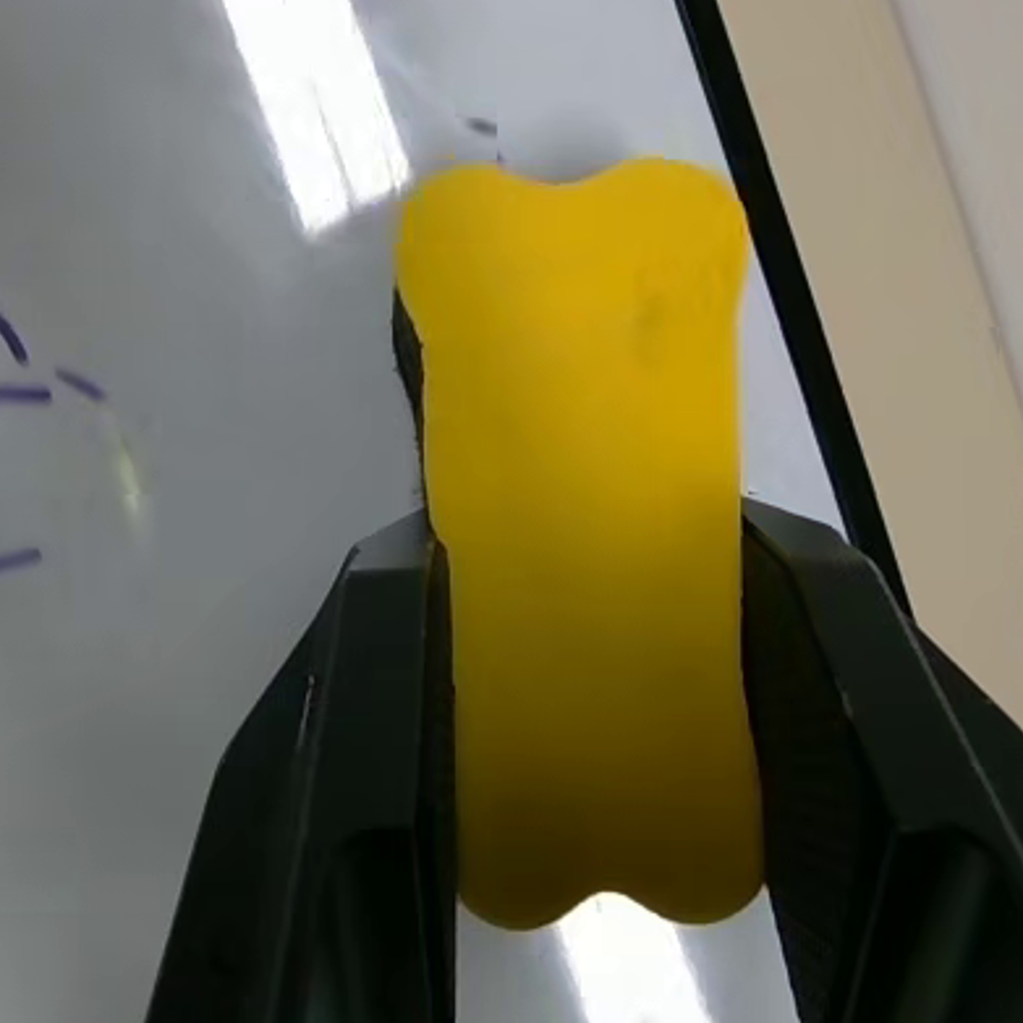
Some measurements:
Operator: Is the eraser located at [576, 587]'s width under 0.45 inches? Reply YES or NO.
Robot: NO.
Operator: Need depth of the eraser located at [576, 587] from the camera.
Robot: Around 0.087 metres.
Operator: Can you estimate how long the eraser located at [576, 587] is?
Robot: Around 0.062 metres.
